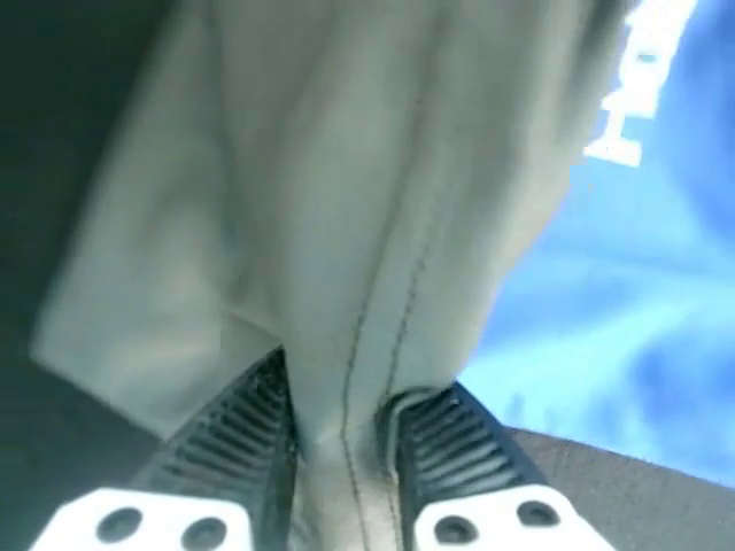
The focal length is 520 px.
How far is the point at (594, 496) from me, looking through this camera? Measure in cm. Answer: approx. 20.9 centimetres
How much distance separates the camera from the point at (501, 443)? Measure in cm. Answer: approx. 10.3 centimetres
Need depth of the point at (9, 234) from the camera. Measure in cm. Answer: approx. 18.1 centimetres
Say whether the point at (79, 35) sits closer to the lens than the point at (113, 533) does. Answer: no
Estimate depth: the point at (24, 423). Measure in cm. Answer: approx. 19.3 centimetres
what is distance between the point at (113, 533) and the point at (501, 443)
Measure in cm. Answer: approx. 7.0 centimetres
How far does the camera sit from the point at (10, 62)? Measure in cm. Answer: approx. 17.3 centimetres
What is the true 3D distance from the point at (594, 496) to the point at (24, 423)? Measure in cm. Answer: approx. 22.2 centimetres
